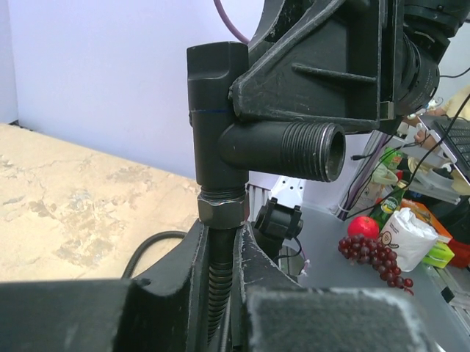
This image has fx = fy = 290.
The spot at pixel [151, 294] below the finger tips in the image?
Yes.
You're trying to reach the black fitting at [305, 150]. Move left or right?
Right.
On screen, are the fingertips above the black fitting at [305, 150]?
No.
